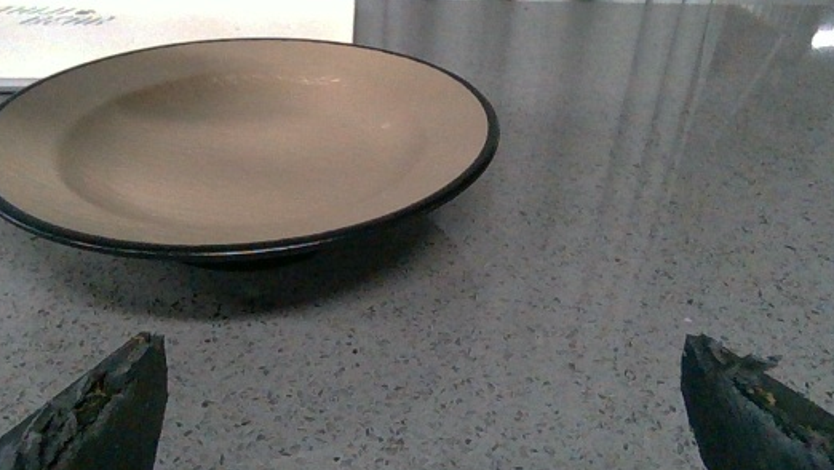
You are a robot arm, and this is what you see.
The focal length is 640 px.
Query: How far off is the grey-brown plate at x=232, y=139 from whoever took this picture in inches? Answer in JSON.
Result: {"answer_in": 12.8}
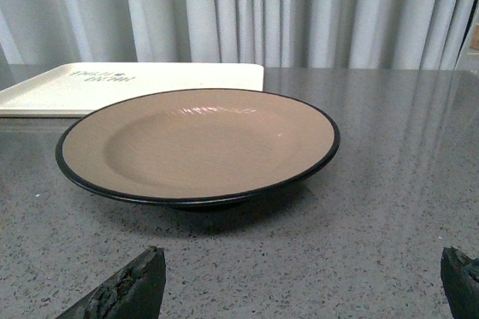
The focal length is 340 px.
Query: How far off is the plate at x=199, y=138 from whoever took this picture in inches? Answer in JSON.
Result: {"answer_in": 13.0}
